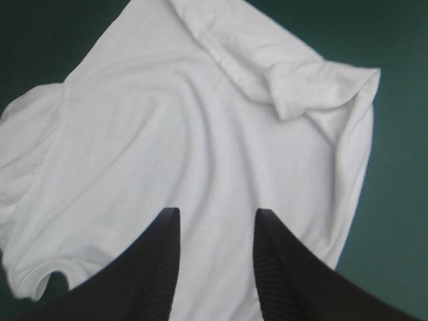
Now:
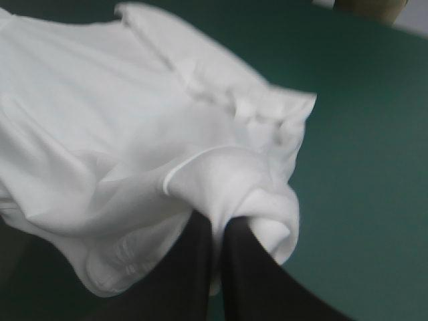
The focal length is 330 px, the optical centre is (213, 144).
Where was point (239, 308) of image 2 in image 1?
on the gripper
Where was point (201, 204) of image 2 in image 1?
moved
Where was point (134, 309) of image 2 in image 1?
on the gripper
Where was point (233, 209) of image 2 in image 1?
moved
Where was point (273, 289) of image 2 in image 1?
on the gripper
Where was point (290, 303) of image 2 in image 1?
on the gripper
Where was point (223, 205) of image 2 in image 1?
moved
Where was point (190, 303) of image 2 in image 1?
on the gripper
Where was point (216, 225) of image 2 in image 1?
moved
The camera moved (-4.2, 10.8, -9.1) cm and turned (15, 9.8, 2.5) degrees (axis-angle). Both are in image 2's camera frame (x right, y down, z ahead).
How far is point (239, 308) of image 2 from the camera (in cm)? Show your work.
In image 1: it moves with the camera, so can't triangulate
Depth: about 6.4 cm
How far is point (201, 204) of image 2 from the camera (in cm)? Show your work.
In image 1: it moved, so can't triangulate
Depth: about 11.5 cm
